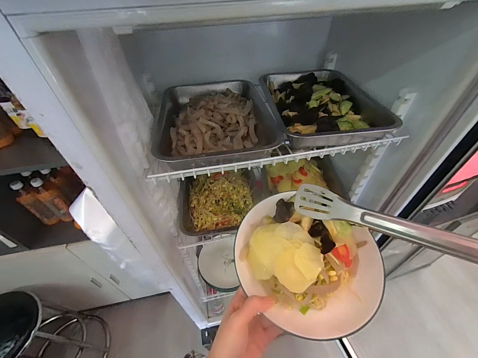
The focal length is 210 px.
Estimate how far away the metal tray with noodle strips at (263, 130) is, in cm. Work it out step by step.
Edge pixels: (151, 151), (283, 133)
True size ≈ 28.5 cm
Apparent size = √((283 - 151)² + (151 - 133)²) = 133 px
Distance = focal length · true size / apparent size = 210 · 28.5 / 133 = 45.0 cm
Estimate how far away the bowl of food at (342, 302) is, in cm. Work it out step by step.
Edge pixels: (234, 265), (384, 265)
True size ≈ 21.6 cm
Apparent size = 384 - 234 = 150 px
Distance = focal length · true size / apparent size = 210 · 21.6 / 150 = 30.2 cm
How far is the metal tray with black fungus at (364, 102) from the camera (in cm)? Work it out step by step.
Edge pixels: (259, 79), (402, 124)
True size ≈ 34.2 cm
Apparent size = √((402 - 259)² + (124 - 79)²) = 150 px
Distance = focal length · true size / apparent size = 210 · 34.2 / 150 = 47.9 cm
